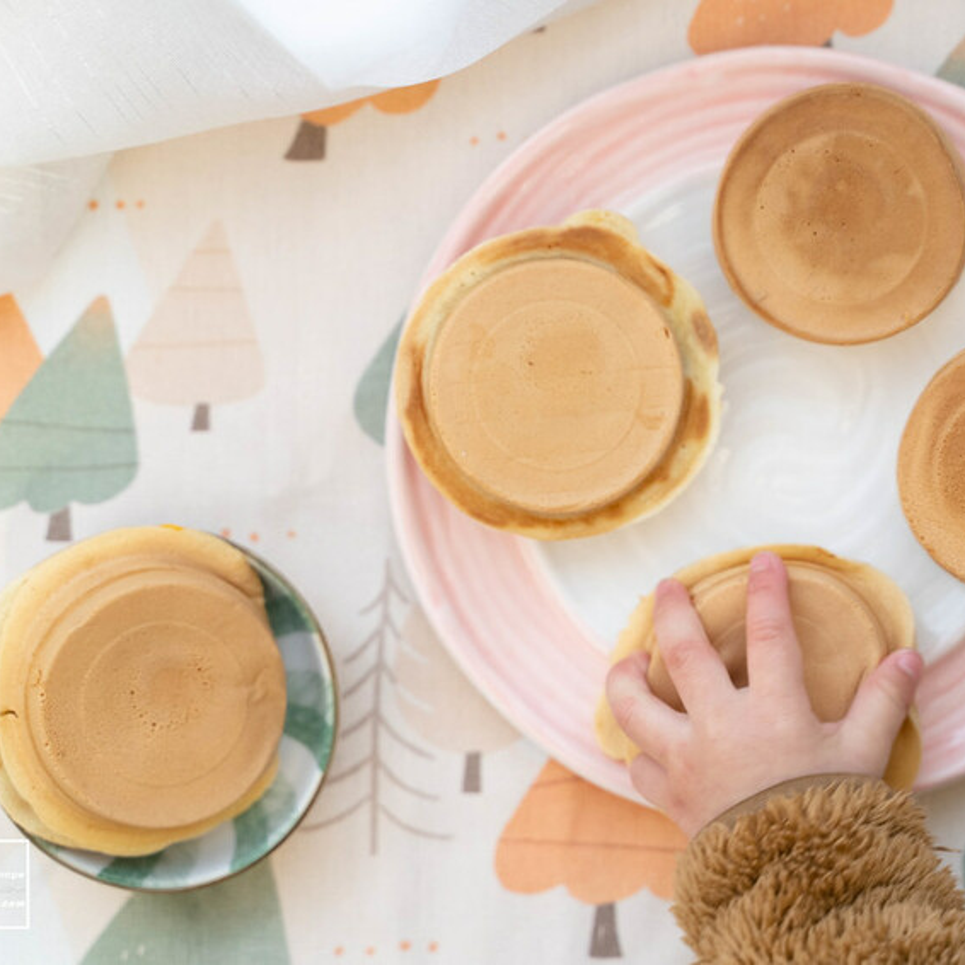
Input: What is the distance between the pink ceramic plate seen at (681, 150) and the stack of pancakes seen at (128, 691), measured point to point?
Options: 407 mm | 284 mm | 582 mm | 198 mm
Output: 198 mm
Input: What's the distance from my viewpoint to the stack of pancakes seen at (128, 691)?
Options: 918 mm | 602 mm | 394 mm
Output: 394 mm
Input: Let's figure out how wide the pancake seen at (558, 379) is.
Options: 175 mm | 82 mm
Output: 82 mm
